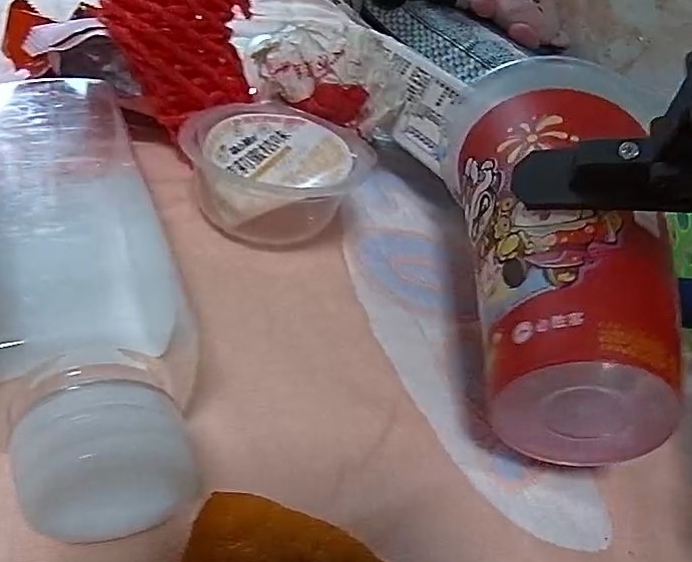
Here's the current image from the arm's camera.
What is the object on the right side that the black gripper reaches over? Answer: It's a plastic cup with a cartoon design printed on it.
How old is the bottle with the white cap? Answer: Can't tell from the photo.
From where the camera stands, is the spot at <165, 182> or the spot at <32, 209> closer? Return JSON. Answer: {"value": "spot at <32, 209>"}
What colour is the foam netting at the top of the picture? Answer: Bright red.
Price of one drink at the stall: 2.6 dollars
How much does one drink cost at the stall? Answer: One drink costs 2.6 dollars.
